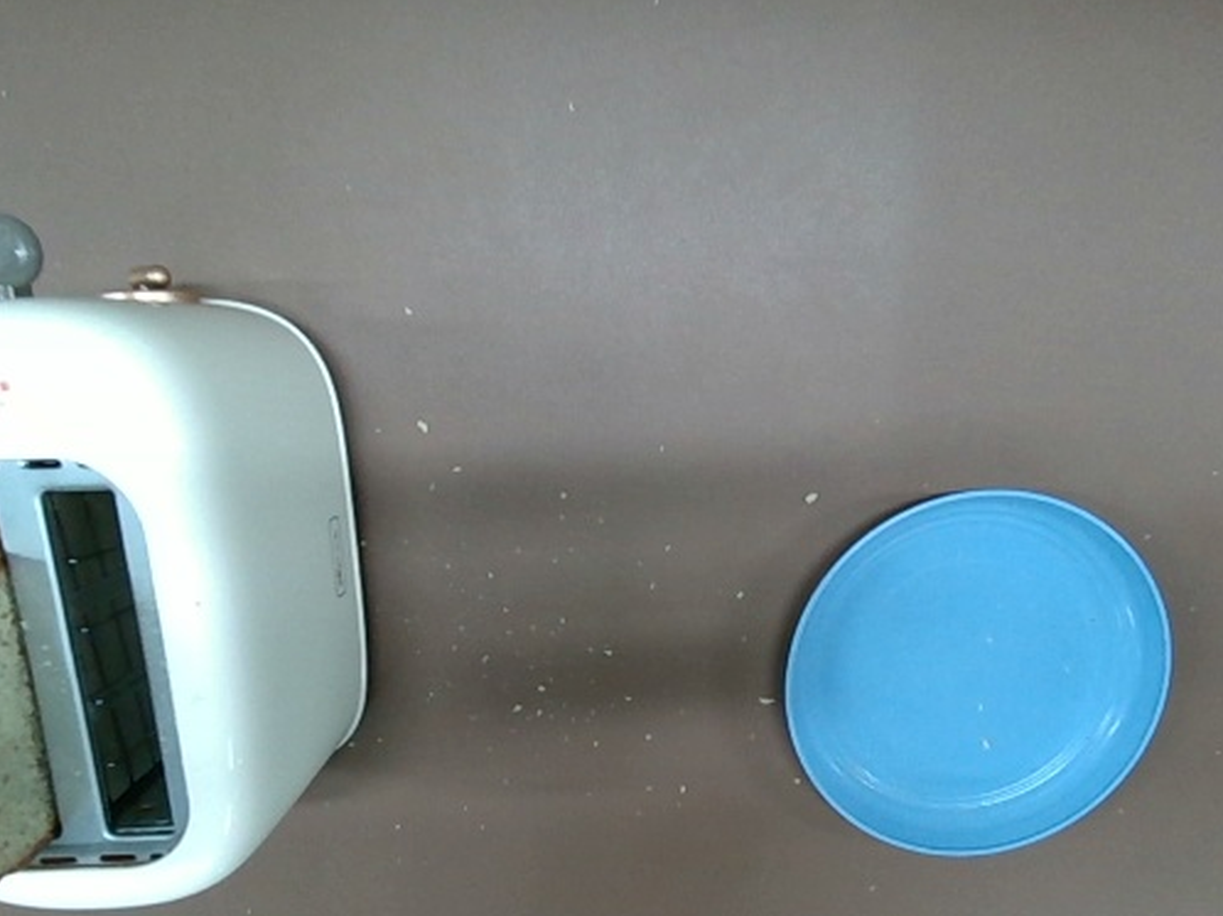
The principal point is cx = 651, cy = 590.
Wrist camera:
Taking the camera as the origin, where is the toaster? Express it as x, y, z in cm along x right, y down, z forward. -16.6, -5.1, 30.8
